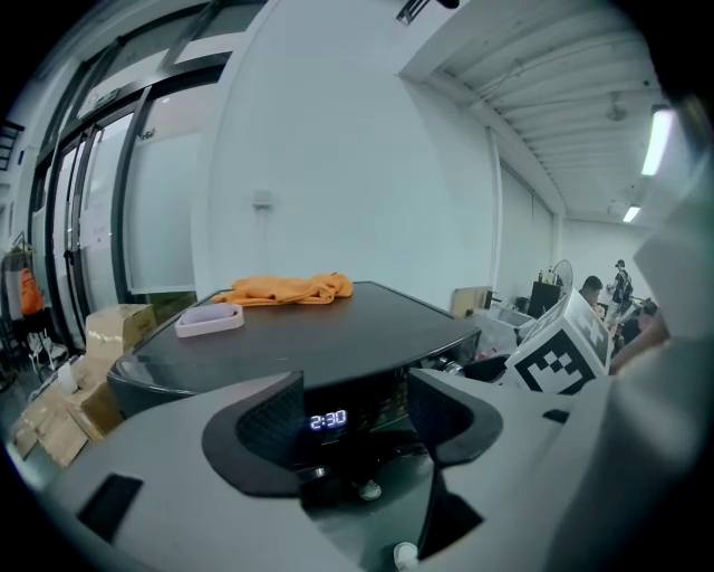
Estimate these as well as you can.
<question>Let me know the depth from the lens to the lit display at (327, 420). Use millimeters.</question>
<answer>158 millimeters</answer>
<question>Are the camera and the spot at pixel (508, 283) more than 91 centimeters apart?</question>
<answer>yes</answer>
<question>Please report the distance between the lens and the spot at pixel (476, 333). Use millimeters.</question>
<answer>256 millimeters</answer>
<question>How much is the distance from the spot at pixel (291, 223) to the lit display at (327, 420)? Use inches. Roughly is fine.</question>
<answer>34 inches</answer>
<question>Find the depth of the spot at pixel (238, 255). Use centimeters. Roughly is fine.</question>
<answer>75 centimeters</answer>
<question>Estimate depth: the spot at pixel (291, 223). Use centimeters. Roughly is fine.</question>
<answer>80 centimeters</answer>
